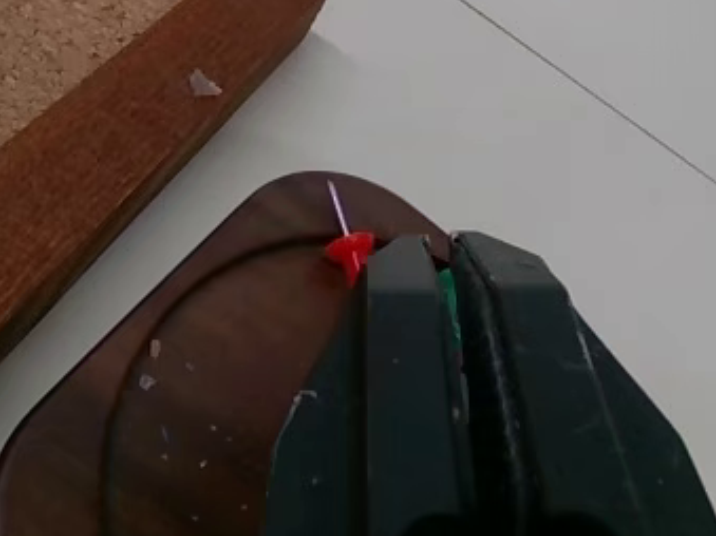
From the camera, how far is the tray seen at (186, 418) in centimeters?
13.0
Distance from camera to pixel (258, 330): does it exceed 8 cm? True or false?
true
How far do you reckon pixel (108, 336) is from the tray seen at (186, 418) in centimeters?
1.8
How far is pixel (108, 336) from where the picture was taken in centimeters?
13.1
